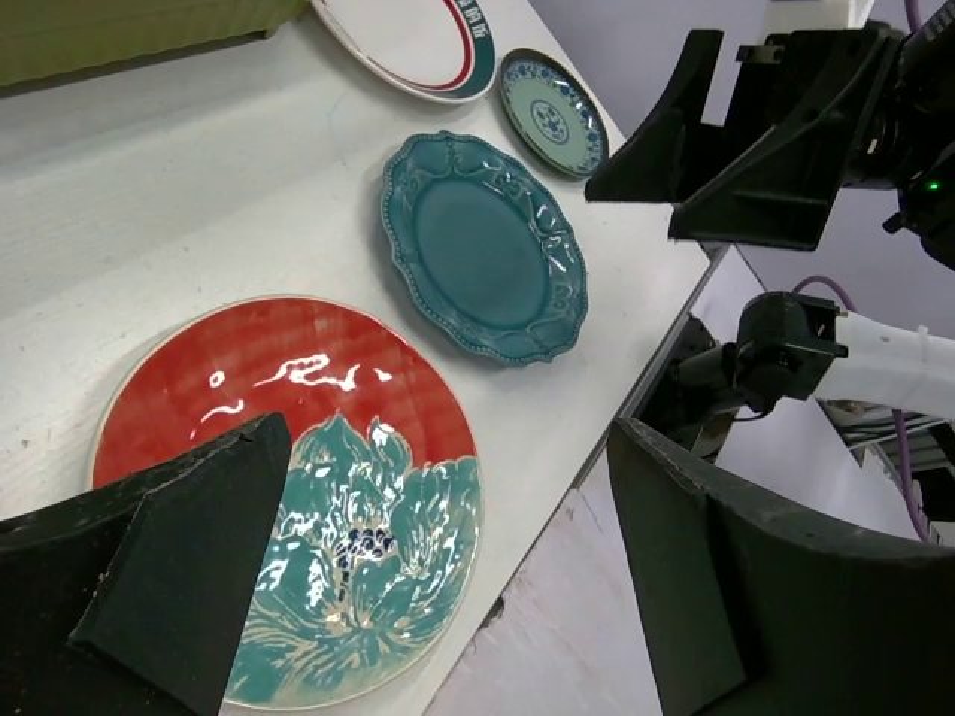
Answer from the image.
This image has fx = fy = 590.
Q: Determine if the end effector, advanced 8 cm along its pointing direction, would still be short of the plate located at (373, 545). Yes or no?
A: no
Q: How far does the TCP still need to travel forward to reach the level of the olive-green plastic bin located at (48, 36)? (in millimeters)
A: It's 210 mm.
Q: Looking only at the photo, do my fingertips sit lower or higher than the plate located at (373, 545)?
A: In the photo, the fingertips appear higher than the plate located at (373, 545).
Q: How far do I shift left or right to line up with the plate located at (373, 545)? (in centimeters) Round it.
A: About 5 cm left.
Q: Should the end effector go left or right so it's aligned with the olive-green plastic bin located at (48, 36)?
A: The answer is left.
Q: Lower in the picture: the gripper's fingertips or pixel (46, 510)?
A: Pixel (46, 510) is lower in the picture.
